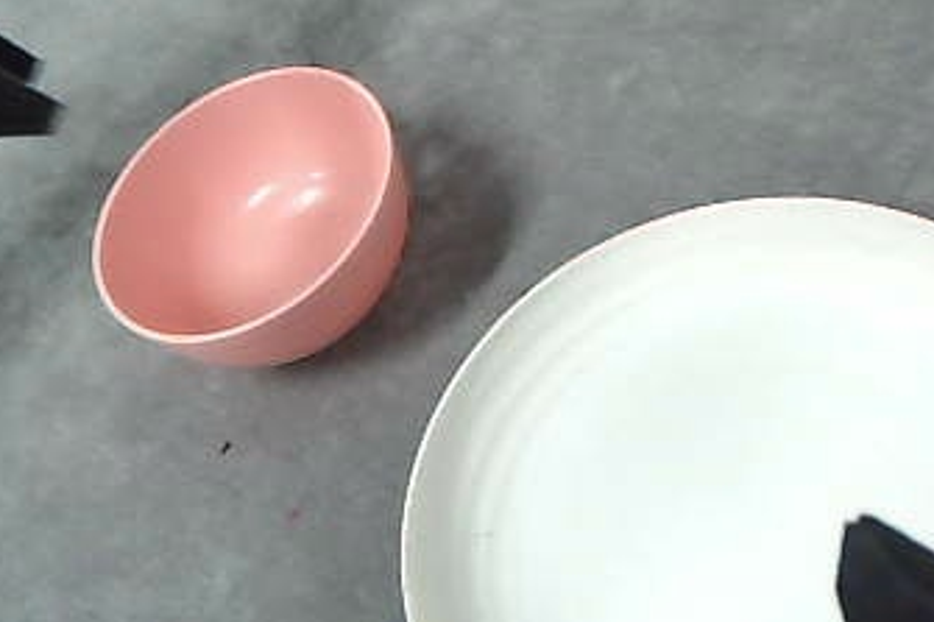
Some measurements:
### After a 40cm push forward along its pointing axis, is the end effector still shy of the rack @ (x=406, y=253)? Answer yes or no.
no rack in view

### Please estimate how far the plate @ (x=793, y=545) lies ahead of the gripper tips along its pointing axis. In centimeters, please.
approximately 19.4cm

